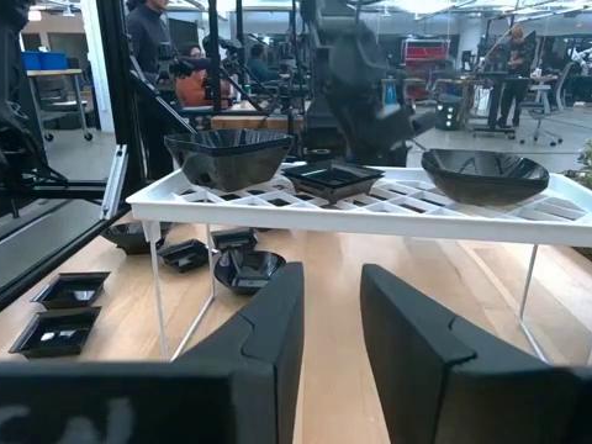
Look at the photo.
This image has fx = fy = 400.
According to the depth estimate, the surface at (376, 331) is 9.0 cm from the camera.
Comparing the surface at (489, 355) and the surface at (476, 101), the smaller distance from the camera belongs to the surface at (489, 355).
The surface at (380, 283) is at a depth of 9.0 cm.
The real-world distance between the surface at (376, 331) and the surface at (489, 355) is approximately 3.2 cm.
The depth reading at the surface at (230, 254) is 49.4 cm.
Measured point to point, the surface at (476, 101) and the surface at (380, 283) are 437.5 cm apart.
